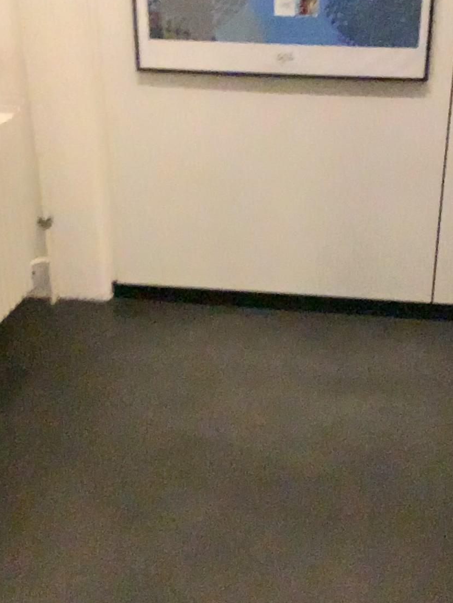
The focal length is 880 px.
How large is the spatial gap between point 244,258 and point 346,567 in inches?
52.8

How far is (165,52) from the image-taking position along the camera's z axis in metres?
2.76

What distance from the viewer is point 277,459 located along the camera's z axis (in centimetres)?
231

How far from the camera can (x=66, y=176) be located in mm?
3021

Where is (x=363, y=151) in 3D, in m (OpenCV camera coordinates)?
(0.44, -0.49, 2.81)

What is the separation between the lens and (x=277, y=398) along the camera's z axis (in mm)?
2574

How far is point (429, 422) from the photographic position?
2.44 meters

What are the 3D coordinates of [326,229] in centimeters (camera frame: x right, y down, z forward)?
(34, -24, 295)

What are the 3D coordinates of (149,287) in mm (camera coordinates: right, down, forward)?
(-276, -52, 3168)

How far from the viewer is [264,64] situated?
2721 mm

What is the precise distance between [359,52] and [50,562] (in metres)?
1.69

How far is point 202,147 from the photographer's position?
9.53 ft

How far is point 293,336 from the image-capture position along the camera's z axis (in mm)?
2902

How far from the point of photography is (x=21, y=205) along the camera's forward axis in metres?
2.87

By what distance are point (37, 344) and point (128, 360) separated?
319 mm
